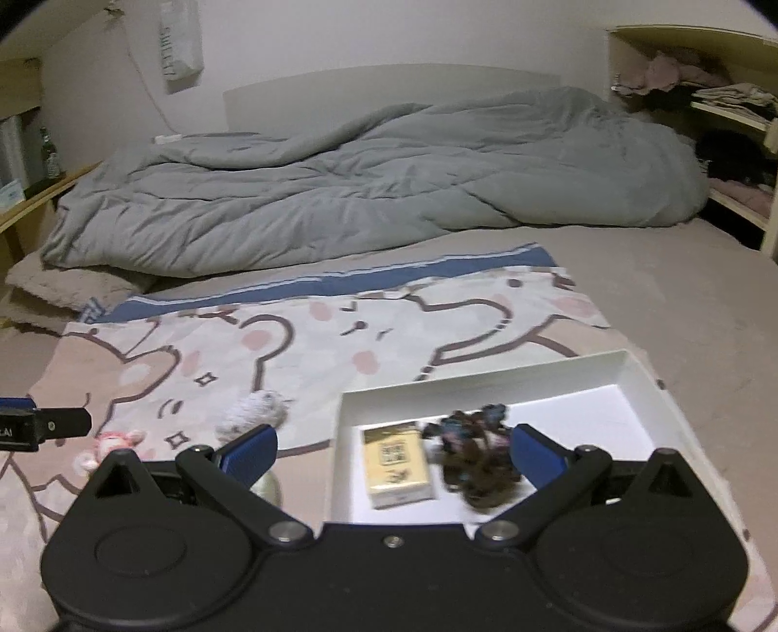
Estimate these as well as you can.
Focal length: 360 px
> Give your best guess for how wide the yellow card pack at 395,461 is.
5.4 centimeters
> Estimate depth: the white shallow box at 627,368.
34.1 centimeters
